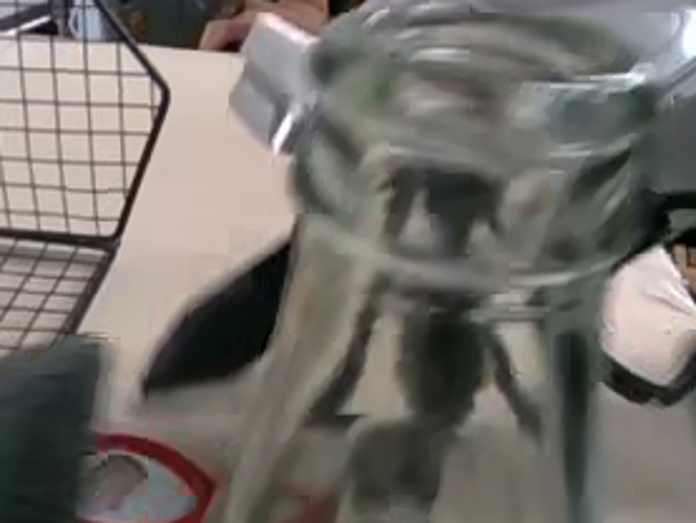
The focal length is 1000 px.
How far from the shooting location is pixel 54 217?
44.2cm

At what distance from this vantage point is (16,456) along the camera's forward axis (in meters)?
0.075

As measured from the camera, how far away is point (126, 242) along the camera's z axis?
42.3 centimetres

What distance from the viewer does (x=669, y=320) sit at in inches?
15.60

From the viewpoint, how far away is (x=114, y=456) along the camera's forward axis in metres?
0.298

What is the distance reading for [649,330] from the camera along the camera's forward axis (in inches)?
15.12
